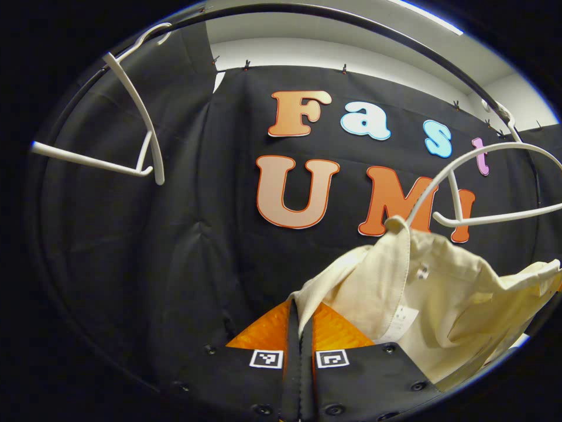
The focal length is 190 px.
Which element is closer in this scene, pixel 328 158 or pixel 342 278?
pixel 342 278

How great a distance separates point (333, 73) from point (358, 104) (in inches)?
12.66

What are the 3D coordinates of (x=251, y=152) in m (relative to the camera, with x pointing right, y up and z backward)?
(-0.135, 0.291, -0.785)

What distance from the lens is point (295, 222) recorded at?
73.4 centimetres

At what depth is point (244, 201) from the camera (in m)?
0.79

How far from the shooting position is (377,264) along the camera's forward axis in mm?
130

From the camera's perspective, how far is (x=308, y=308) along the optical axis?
0.357ft

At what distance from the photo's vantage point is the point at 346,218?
698 mm

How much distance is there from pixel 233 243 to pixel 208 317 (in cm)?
43.7

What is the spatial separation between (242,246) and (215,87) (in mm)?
986

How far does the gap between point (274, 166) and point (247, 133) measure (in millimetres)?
244

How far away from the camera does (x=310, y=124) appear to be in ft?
2.41

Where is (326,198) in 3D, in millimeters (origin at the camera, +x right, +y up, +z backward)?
(174, 55, -702)

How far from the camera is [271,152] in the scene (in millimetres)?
762

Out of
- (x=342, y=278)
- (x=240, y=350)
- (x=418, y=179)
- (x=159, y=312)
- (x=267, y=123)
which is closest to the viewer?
(x=240, y=350)

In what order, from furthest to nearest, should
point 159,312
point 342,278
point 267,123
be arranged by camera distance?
1. point 267,123
2. point 159,312
3. point 342,278

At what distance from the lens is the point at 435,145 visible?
61.6 cm

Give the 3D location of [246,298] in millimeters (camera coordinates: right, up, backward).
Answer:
(-180, -484, -825)

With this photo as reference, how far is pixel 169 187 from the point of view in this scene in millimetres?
601

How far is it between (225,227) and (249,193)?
0.685ft

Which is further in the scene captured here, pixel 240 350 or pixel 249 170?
pixel 249 170

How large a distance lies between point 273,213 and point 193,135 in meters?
0.53

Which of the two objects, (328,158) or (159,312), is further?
(328,158)
